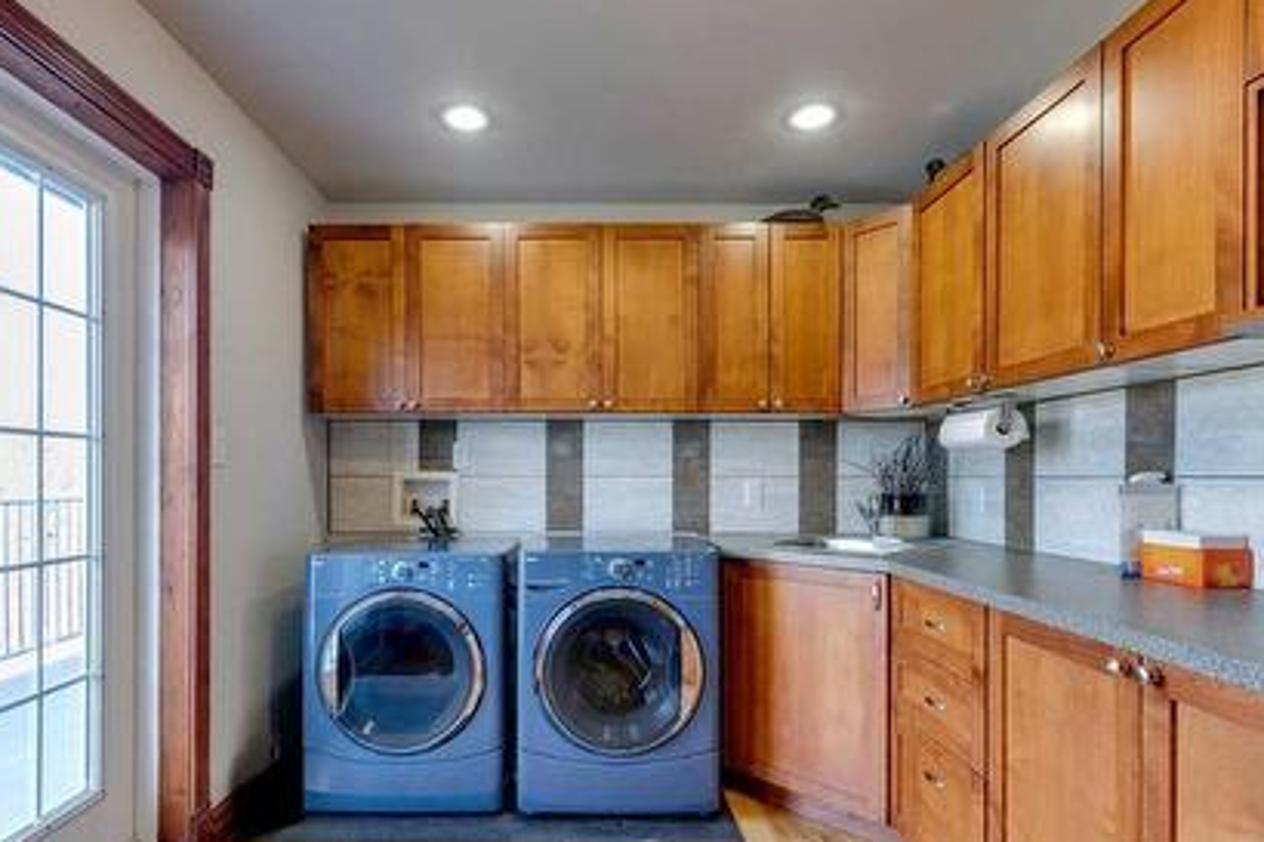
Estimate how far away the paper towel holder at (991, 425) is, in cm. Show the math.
Opposite edges: (938, 429), (1032, 429)
Physical span ≈ 29.4 cm
Span in the image = 1032 − 938 = 94 px
Focal length ≈ 700 px
Depth = focal length × physical span ÷ span in the image = 700 × 29.4 ÷ 94 = 218.9 cm
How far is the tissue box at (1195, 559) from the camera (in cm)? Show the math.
Opposite edges: (1136, 555), (1255, 565)
Physical span ≈ 26.6 cm
Span in the image = √((1255 − 1136)² + (565 − 555)²) = 119 px
Depth = focal length × physical span ÷ span in the image = 700 × 26.6 ÷ 119 = 156.5 cm
